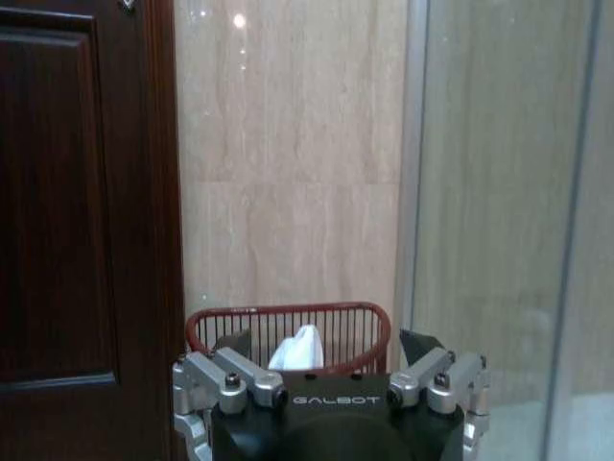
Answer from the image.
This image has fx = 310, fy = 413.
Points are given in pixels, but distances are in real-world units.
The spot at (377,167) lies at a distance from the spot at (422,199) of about eleven centimetres.
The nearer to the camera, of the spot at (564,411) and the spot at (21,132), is the spot at (564,411).
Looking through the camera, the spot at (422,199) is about sixty-eight centimetres away.
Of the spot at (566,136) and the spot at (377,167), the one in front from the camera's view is the spot at (566,136).
